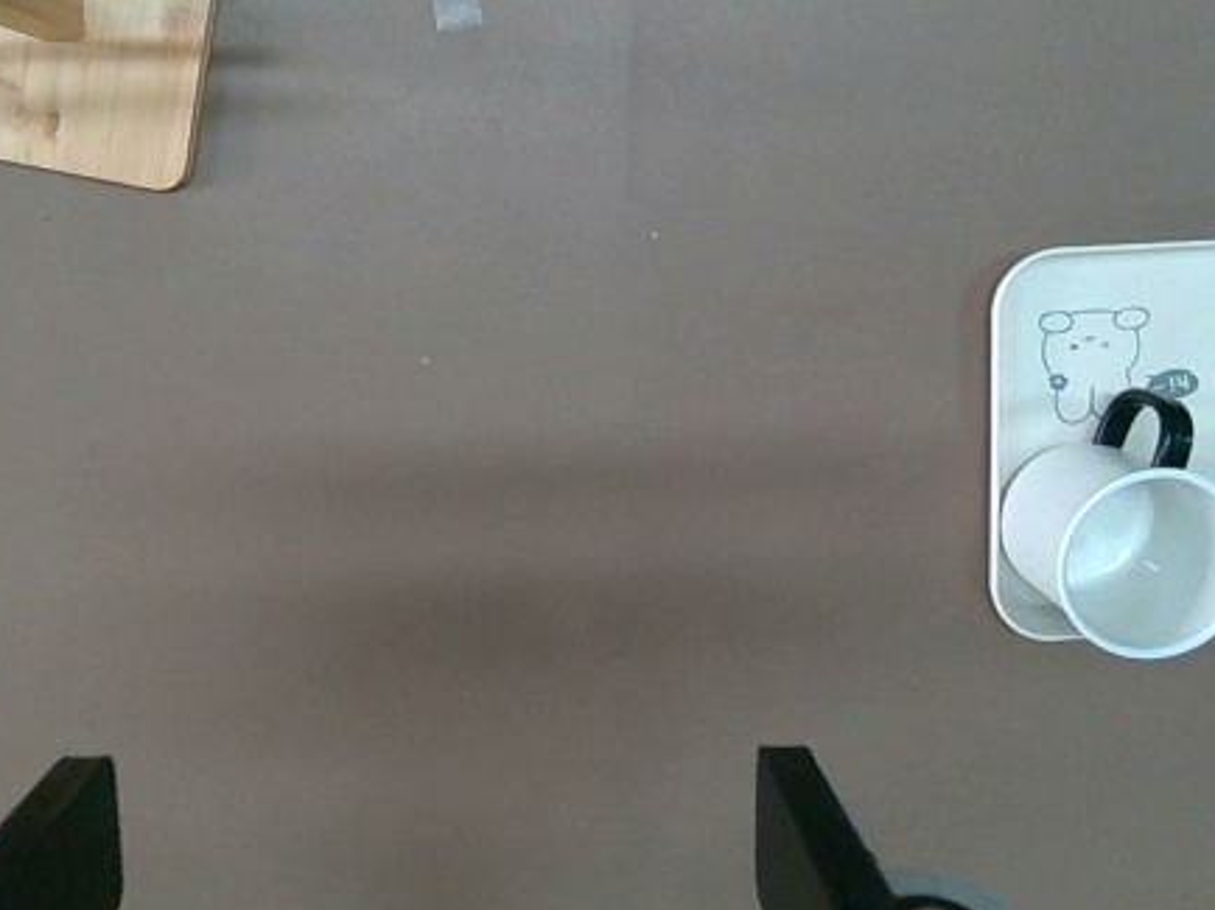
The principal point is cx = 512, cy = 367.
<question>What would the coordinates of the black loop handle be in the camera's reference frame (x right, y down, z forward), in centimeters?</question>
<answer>(32.1, 4.1, 52.4)</answer>
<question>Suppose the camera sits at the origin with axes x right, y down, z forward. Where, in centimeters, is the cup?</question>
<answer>(34.2, 9.8, 59.8)</answer>
